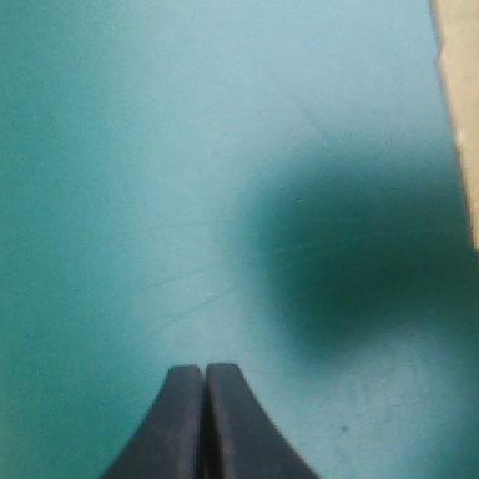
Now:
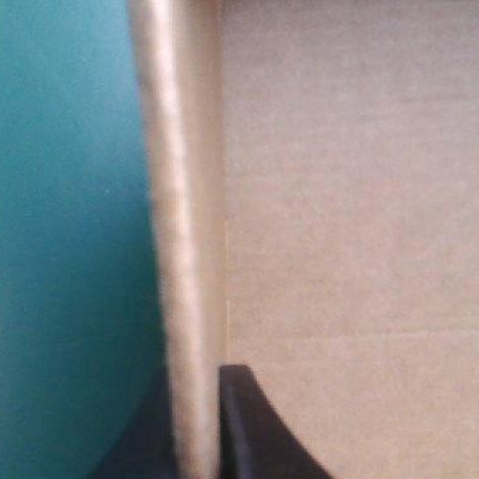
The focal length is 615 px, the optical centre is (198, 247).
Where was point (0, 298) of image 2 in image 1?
[265, 224]
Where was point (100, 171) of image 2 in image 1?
[322, 138]
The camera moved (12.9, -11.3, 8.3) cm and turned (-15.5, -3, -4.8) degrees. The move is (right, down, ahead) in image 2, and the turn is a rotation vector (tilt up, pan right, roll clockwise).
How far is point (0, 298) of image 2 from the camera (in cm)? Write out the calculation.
In image 1: (265, 224)
Lens distortion: small
Without the rotation = (265, 224) rotated by (15.5, 3, 4.8) degrees = (311, 58)
Shift in x = 311 − 0 = 311 px
Pixels from centre = 311 − 198 = 113 px
Depth = (focal length × move right − pixels from centre × move ahead) / shift = (615 × 12.9 − 113 × 8.3) / 311 = (7933.5 − 937.9) / 311 = 6995.6 / 311 = 22.5 cm
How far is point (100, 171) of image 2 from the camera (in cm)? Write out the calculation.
In image 1: (322, 138)
Lens distortion: small
Without the rotation = (322, 138) rotated by (15.5, 3, 4.8) degrees = (386, -36)
Shift in x = 386 − 100 = 286 px
Pixels from centre = 386 − 198 = 188 px
Depth = (focal length × move right − pixels from centre × move ahead) / shift = (615 × 12.9 − 188 × 8.3) / 286 = (7933.5 − 1560.4) / 286 = 6373.1 / 286 = 22.3 cm
